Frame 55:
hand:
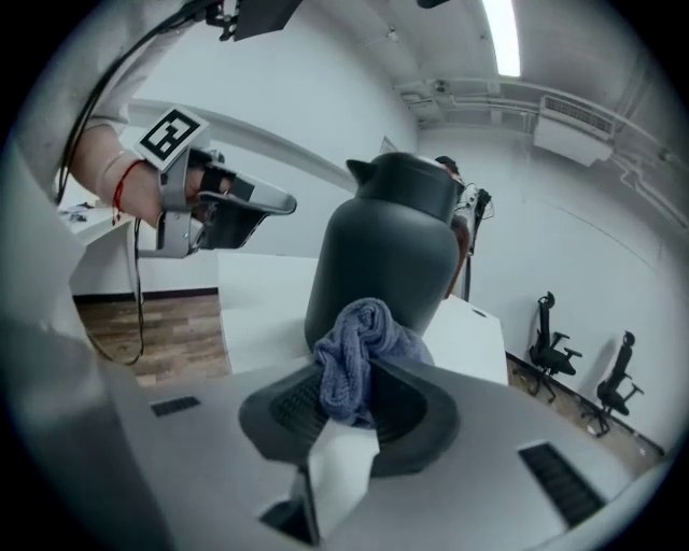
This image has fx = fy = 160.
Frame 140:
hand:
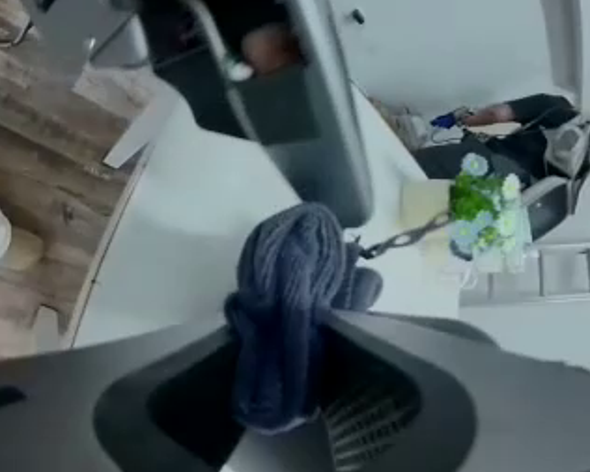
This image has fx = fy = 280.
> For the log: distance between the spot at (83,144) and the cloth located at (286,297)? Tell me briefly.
I'd say 1038 mm.
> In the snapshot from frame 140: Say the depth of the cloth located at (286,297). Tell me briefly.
95 mm.
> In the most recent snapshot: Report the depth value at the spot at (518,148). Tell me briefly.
Depth: 1021 mm.
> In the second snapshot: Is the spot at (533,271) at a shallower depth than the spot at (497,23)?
Nope.
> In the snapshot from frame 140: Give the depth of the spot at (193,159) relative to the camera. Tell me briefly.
It's about 186 mm away.
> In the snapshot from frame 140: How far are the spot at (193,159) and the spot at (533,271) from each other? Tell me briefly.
Estimated: 2480 mm.
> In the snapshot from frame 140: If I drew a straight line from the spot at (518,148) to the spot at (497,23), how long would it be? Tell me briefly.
approx 773 mm
